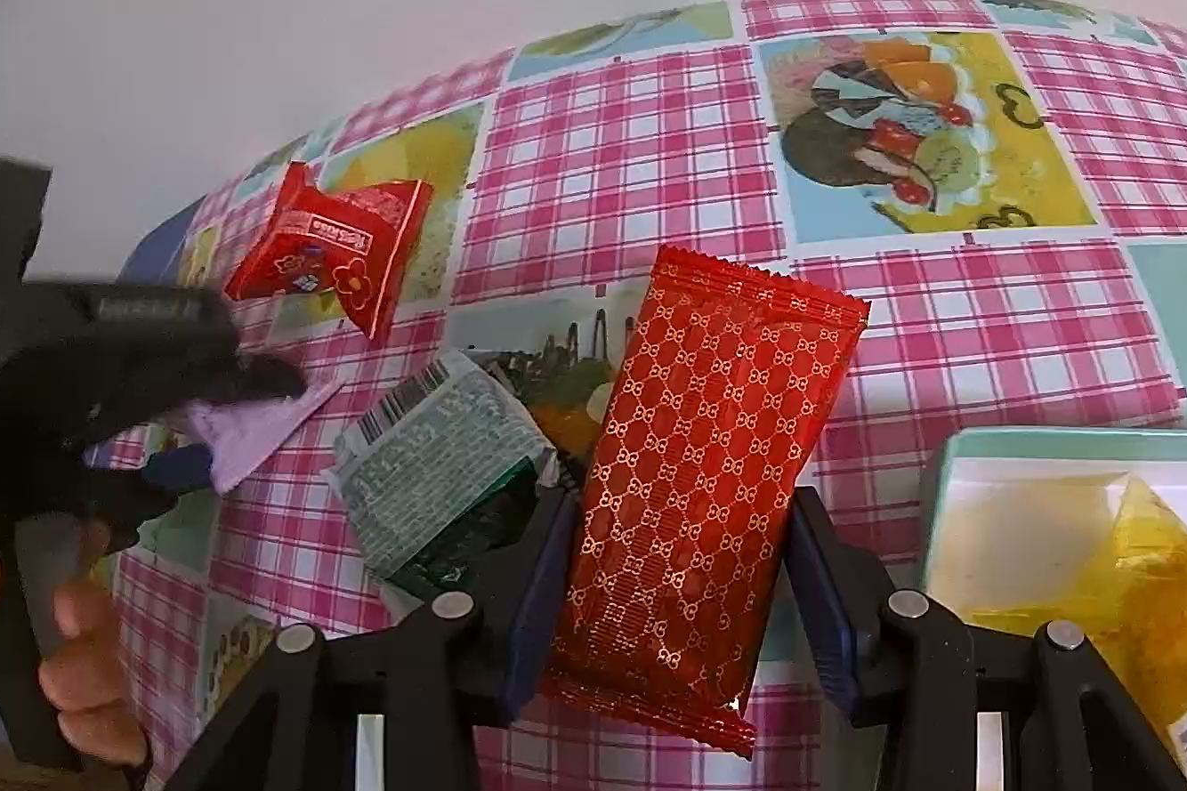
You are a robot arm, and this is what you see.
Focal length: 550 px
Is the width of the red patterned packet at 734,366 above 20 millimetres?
Yes

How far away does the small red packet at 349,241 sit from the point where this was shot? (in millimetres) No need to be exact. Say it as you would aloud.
One hundred seventy-three millimetres

